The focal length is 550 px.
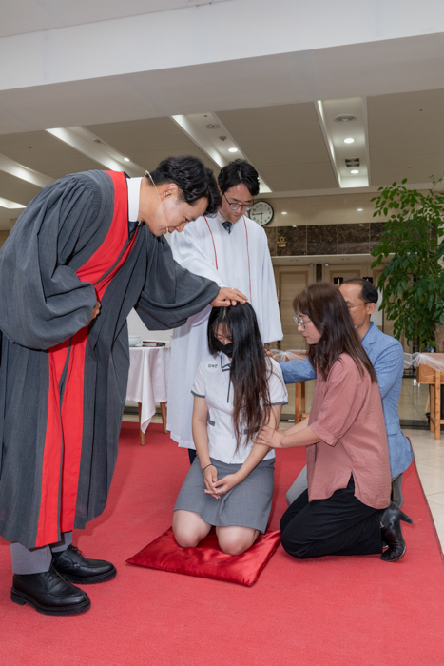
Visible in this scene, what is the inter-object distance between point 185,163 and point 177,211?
5.6 inches

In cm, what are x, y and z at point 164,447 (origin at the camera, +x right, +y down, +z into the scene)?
(-43, 85, 411)

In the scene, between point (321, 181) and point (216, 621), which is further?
point (321, 181)

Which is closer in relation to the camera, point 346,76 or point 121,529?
point 121,529

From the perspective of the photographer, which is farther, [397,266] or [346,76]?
[397,266]

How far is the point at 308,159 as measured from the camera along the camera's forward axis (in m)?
7.82

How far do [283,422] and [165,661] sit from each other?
12.1ft

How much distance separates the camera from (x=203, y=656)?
1500mm

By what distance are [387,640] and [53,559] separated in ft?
3.71

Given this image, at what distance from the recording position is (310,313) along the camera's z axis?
2115mm

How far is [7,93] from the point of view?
4.32 meters

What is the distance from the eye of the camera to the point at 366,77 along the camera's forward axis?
3.92m

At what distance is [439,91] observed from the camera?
537cm

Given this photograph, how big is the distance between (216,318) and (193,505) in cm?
78

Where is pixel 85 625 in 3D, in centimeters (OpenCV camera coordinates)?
(-41, 87, 165)

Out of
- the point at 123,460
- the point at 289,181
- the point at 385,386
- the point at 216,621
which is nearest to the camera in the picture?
the point at 216,621

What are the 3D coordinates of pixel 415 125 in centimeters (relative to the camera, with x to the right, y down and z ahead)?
(223, -240, 636)

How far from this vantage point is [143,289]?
6.69 feet

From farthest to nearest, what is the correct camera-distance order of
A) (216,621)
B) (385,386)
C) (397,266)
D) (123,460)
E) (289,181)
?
(289,181)
(397,266)
(123,460)
(385,386)
(216,621)

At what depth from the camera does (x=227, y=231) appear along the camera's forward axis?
267cm

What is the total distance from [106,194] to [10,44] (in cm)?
342

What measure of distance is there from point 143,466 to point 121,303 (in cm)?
192

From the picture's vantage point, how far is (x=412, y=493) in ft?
9.81
